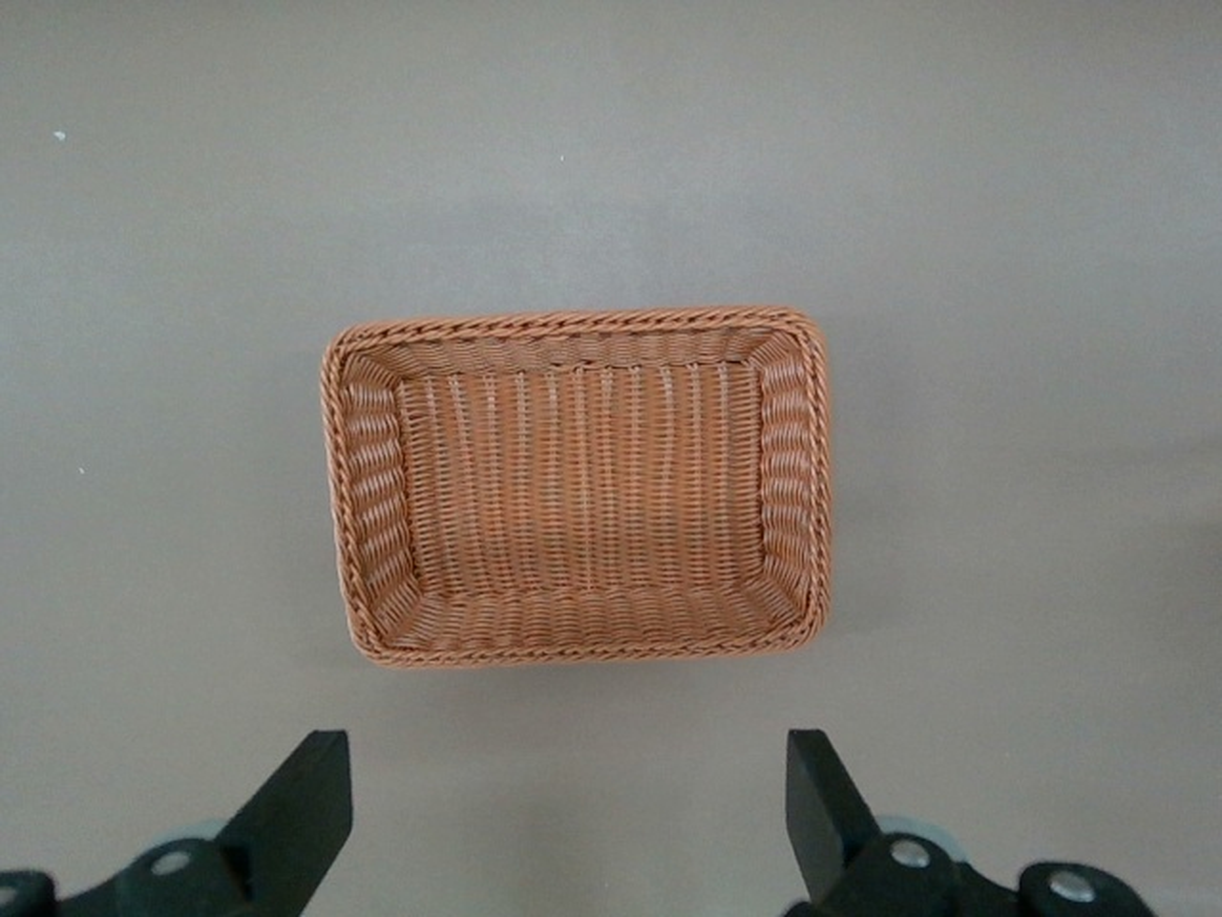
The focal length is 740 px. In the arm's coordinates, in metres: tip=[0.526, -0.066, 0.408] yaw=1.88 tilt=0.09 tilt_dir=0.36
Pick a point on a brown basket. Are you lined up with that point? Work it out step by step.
Brown basket: at (573, 631)
Going straight down, the gripper lands at: (601, 456)
Offset right in the image: about -0.022 m
Offset up in the image: about -0.122 m
Image right, in the arm's axes = (cos(yaw), sin(yaw)) = (cos(1.88), sin(1.88)) = (-0.304, 0.953)
Image up, in the arm's axes = (-sin(yaw), cos(yaw)) = (-0.953, -0.304)
Move = offset right * image right + offset up * image up = -0.022 * (-0.304, 0.953) + (-0.122) * (-0.953, -0.304) = (0.123, 0.016) m
Goal = tip + move = (0.526, -0.066) + (0.123, 0.016) = (0.649, -0.050) m
Length of the move = sqrt(0.123^2 + 0.016^2) = 0.124 m
Lined up (within 0.02 m)? 0.124 >= 0.02, so no
